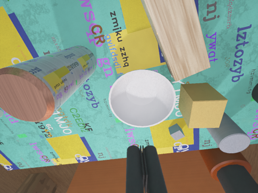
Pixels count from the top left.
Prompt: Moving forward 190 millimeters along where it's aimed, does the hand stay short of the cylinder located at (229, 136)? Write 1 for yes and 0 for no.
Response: 0

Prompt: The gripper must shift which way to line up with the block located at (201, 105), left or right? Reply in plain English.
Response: Measured against the claw, the block located at (201, 105) lies right.

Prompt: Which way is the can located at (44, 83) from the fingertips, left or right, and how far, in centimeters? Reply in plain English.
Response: The lateral shift required before the jaws line up with the can located at (44, 83) is 7.9 centimeters to the left.

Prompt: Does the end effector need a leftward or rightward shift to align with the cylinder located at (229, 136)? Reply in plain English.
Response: In the photo, the cylinder located at (229, 136) is found to the right of the gripper.

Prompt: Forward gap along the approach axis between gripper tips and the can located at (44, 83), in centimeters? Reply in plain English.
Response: The forward distance from the fingertips along the gripper's axis to the can located at (44, 83) is 1.1 centimeters.

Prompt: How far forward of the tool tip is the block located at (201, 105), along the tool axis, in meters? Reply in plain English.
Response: Along the tool axis, the block located at (201, 105) sits beyond the tool tip by 0.074 meters.

